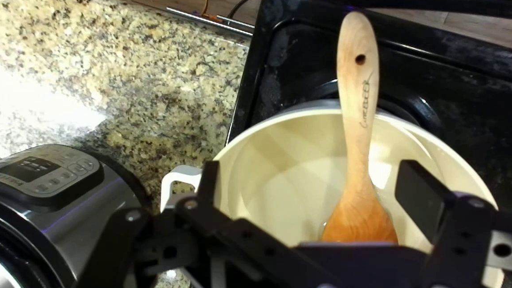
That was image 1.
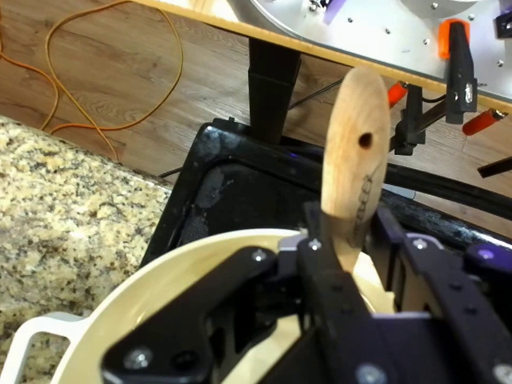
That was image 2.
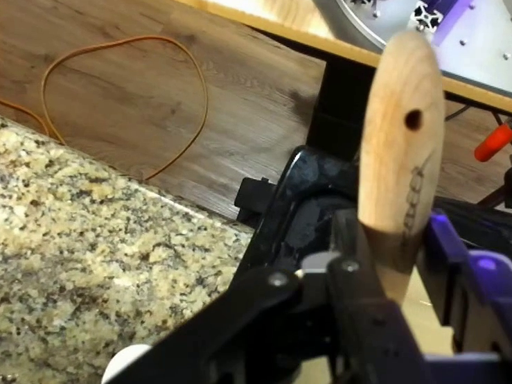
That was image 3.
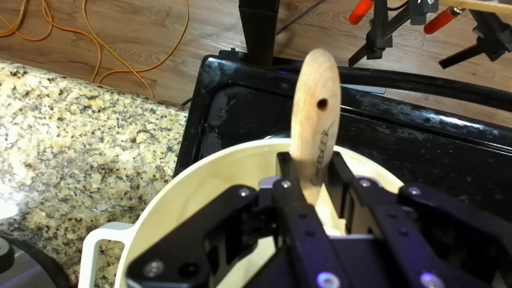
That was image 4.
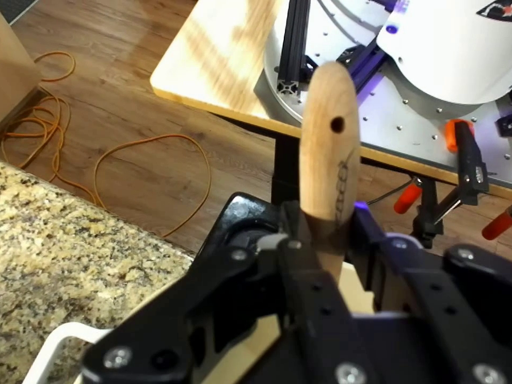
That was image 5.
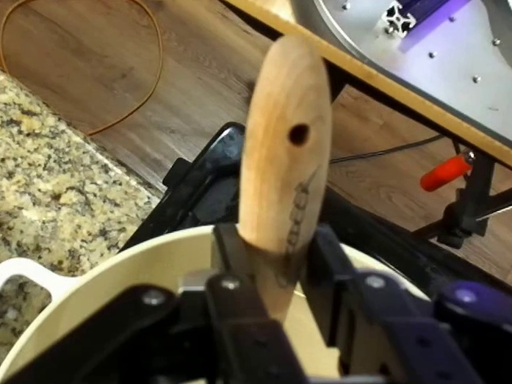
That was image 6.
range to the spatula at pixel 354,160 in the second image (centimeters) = 14
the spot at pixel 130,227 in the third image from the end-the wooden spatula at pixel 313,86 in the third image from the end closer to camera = wooden spatula at pixel 313,86 in the third image from the end
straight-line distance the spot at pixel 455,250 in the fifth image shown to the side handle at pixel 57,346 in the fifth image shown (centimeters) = 22
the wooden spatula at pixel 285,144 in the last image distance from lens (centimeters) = 14
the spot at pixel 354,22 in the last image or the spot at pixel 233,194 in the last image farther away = spot at pixel 354,22 in the last image
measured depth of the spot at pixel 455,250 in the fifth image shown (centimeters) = 12
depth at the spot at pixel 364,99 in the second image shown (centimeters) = 14
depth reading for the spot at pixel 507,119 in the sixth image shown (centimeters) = 46
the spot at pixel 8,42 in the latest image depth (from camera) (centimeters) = 135
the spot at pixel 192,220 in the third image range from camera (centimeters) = 42
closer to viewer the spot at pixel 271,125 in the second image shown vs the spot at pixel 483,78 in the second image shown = spot at pixel 483,78 in the second image shown
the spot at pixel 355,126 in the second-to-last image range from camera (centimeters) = 14
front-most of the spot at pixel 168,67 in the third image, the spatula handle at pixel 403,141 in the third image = spatula handle at pixel 403,141 in the third image
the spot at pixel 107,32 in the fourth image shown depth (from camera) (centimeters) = 124
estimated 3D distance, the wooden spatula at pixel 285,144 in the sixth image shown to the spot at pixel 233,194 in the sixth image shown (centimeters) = 25
